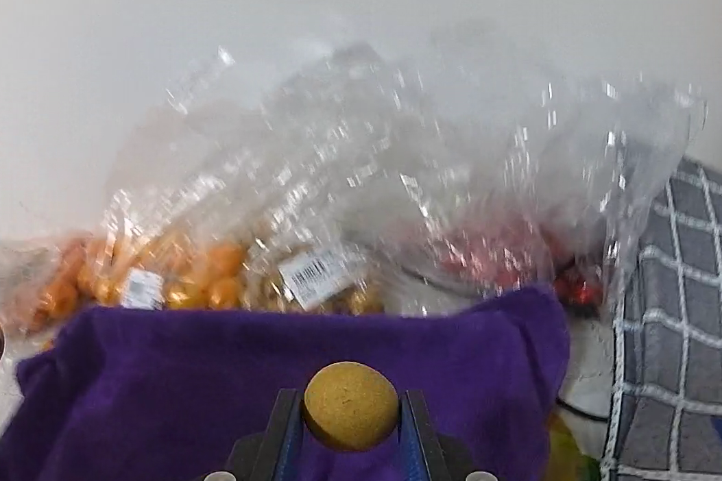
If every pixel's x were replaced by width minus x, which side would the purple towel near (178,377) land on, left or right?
Right

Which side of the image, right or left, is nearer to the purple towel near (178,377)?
Left

